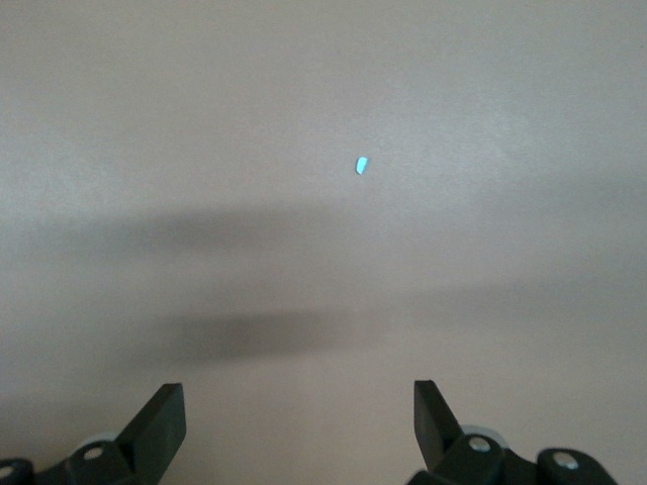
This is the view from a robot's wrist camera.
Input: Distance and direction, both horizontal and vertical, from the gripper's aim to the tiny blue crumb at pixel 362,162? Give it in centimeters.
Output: 3.9 cm to the right and 10.5 cm up.
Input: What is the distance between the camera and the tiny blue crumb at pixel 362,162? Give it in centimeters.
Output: Maybe 28.8 cm.
